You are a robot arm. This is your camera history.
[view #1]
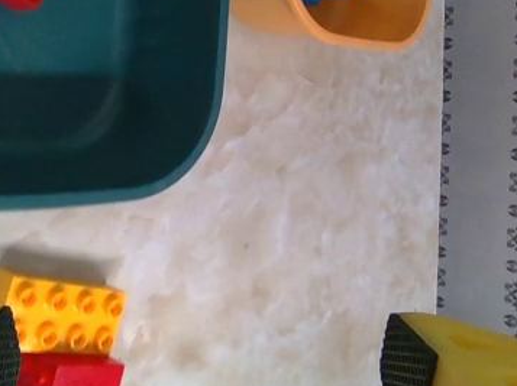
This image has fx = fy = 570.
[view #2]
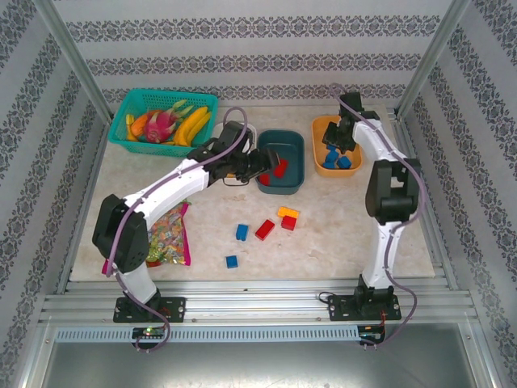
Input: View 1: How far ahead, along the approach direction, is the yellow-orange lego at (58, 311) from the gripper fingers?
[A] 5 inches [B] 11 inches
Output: [A] 5 inches
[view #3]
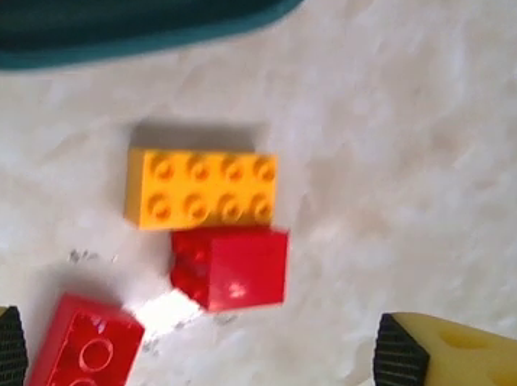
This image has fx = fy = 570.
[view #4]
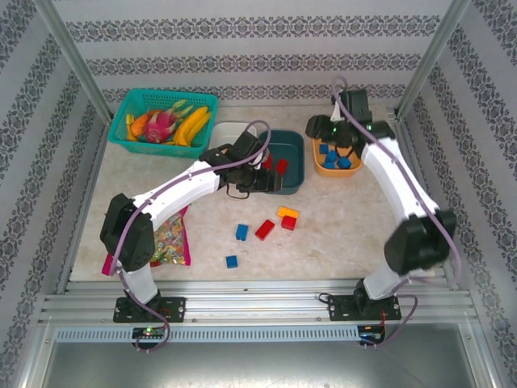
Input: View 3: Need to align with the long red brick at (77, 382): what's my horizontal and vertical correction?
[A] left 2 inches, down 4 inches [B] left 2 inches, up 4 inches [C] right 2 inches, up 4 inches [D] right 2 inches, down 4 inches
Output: [A] left 2 inches, down 4 inches
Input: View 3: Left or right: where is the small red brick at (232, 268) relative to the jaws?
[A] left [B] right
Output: [B] right
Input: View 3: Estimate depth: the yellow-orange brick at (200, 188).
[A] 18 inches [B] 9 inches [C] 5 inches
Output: [B] 9 inches
